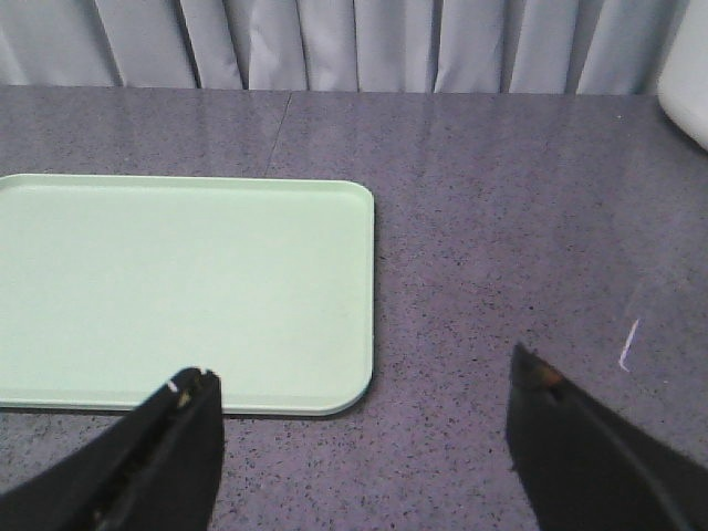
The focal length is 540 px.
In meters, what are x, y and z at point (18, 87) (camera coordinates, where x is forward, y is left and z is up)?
(0.736, 0.445, 0.221)

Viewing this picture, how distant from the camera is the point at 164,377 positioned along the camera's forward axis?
35.9 centimetres

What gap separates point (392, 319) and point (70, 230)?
0.968 feet

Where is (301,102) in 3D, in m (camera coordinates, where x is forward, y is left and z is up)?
(0.699, 0.063, 0.192)

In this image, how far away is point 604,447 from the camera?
7.8 centimetres

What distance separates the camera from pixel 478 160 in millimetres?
584

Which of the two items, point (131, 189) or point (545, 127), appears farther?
point (545, 127)

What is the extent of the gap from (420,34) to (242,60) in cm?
23.5

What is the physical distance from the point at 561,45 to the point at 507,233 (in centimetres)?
32.9

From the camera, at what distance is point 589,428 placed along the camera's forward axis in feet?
0.272

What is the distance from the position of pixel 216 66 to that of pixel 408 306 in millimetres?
472

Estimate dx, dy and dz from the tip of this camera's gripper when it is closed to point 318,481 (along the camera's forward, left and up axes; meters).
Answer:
(0.189, 0.021, -0.096)

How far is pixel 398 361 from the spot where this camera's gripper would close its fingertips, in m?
0.261

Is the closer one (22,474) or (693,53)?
(22,474)

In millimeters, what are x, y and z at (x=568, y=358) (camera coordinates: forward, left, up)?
(373, -148, -72)

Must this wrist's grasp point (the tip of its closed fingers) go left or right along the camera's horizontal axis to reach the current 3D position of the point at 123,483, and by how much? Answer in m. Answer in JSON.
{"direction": "left", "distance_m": 0.033}

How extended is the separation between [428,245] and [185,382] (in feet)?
1.255

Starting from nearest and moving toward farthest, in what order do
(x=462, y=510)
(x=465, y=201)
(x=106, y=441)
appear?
(x=106, y=441)
(x=462, y=510)
(x=465, y=201)

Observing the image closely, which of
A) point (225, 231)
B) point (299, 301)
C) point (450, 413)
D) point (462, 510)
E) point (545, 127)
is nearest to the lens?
point (462, 510)

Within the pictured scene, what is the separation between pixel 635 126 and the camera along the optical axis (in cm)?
64.2

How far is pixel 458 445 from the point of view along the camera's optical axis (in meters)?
0.323

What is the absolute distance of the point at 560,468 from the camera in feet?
0.296

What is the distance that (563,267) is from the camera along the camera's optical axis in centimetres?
44.7

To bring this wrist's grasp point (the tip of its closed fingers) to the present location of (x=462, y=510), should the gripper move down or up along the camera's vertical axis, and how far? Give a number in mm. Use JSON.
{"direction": "down", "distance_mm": 106}

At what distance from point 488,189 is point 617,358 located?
0.716 ft

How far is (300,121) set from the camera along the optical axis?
0.657 metres
